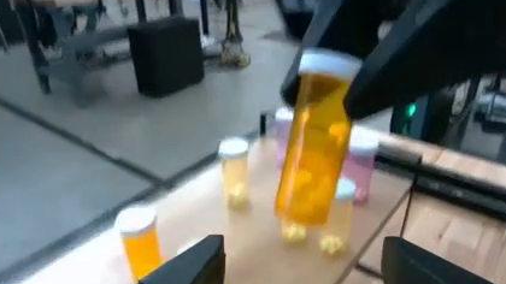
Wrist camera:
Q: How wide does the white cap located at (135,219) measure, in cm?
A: 2.7
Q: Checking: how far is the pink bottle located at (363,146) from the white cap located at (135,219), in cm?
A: 20.5
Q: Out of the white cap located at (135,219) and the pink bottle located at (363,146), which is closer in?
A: white cap
